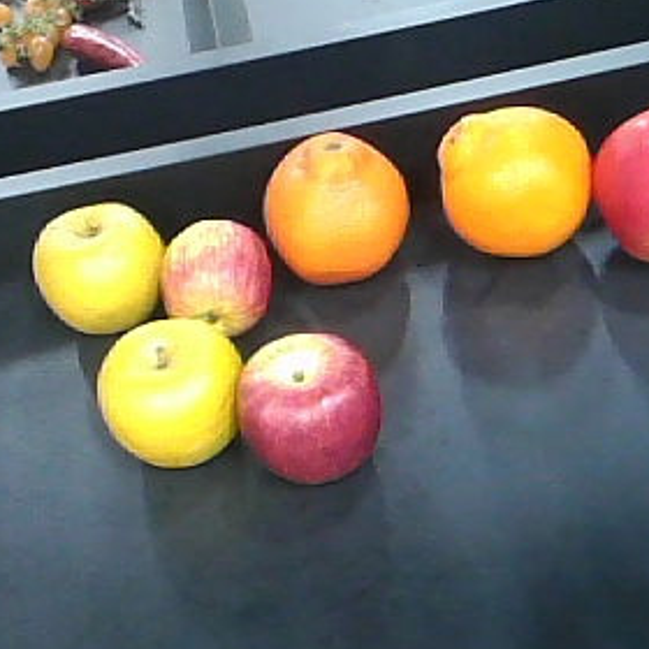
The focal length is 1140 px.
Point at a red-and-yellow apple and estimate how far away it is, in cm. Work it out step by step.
Location: (219, 267)
Edges: (163, 261), (269, 287)
Size in the image = sqrt((269 - 163)^2 + (287 - 261)^2) = 109 px
Real size: about 6.5 cm
Distance from the camera = focal length * real size / size in the image = 1140 * 6.5 / 109 = 68.0 cm
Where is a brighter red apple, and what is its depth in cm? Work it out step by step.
Location: (311, 409)
Edges: (309, 334), (309, 483)
Size in the image = 483 - 334 = 149 px
Real size: about 7.8 cm
Distance from the camera = focal length * real size / size in the image = 1140 * 7.8 / 149 = 59.7 cm
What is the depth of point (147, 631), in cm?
57.2
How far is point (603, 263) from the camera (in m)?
0.72
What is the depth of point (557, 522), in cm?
58.7
